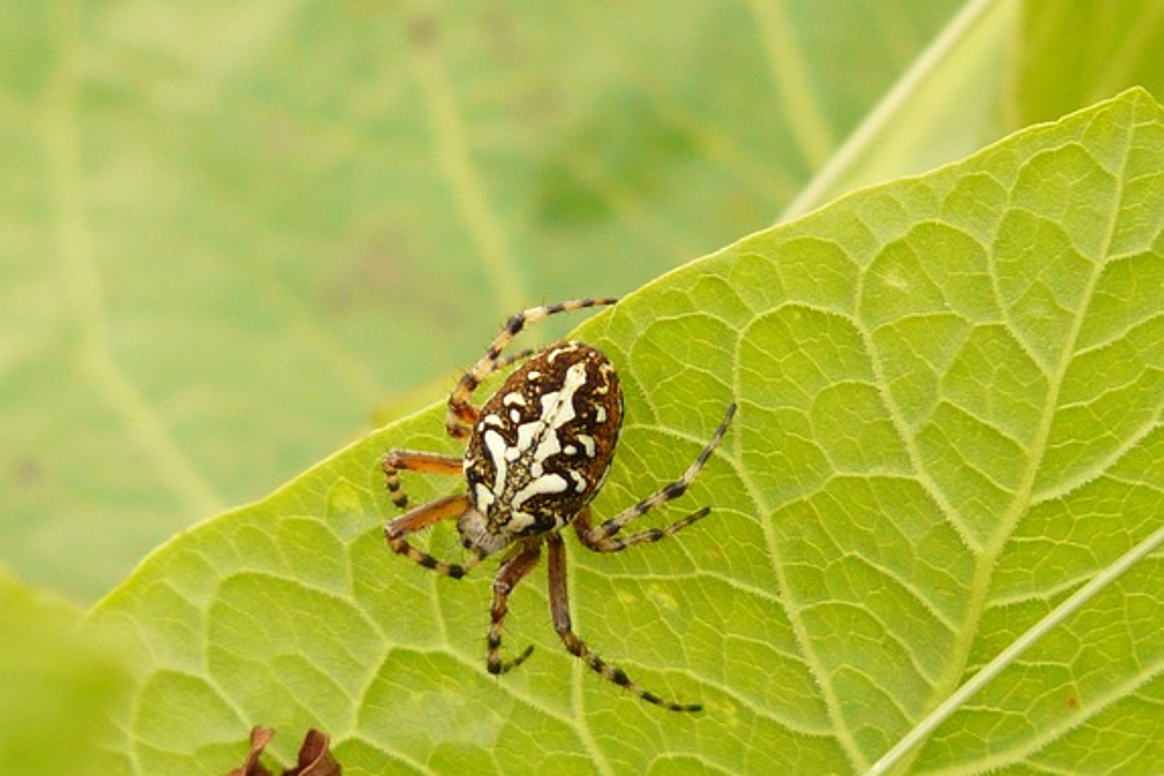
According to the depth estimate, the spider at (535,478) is 5.9 inches from the camera.
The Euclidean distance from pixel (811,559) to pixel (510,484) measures 1.4 inches.
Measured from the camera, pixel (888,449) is 4.6 inches away.
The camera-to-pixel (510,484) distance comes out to 6.0 inches.
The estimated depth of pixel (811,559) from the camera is 4.7 inches.
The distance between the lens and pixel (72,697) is 3.3 inches.
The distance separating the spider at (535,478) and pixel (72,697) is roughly 2.7 inches.
